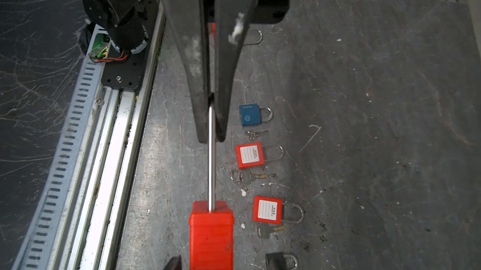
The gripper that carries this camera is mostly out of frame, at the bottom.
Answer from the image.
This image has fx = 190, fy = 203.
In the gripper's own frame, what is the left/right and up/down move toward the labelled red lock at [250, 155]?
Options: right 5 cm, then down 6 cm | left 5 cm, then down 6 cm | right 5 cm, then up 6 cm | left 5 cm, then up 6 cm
right 5 cm, then down 6 cm
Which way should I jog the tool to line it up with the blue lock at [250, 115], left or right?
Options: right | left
right
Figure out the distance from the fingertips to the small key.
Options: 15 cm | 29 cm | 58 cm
29 cm
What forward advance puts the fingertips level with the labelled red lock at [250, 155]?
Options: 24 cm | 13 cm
24 cm
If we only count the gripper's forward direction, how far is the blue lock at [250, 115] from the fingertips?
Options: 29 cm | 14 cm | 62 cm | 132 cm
29 cm
